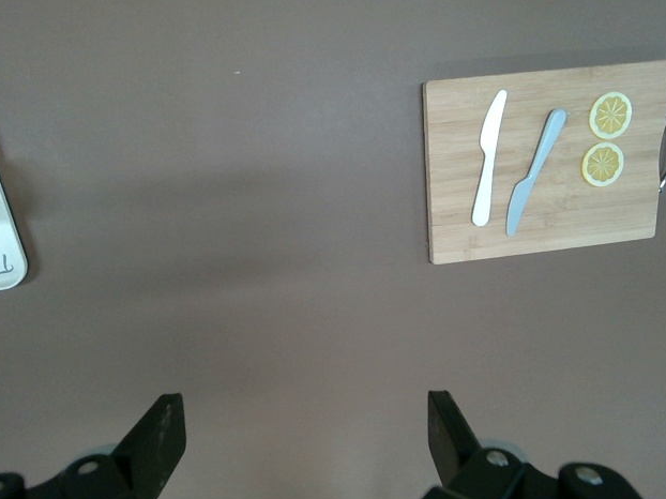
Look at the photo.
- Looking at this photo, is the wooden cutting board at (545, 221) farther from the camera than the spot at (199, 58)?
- Yes.
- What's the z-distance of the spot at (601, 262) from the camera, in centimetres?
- 60.5 centimetres.
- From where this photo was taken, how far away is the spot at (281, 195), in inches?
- 21.2 inches.
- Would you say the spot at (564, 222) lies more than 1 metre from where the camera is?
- No.
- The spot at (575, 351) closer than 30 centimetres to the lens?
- No.
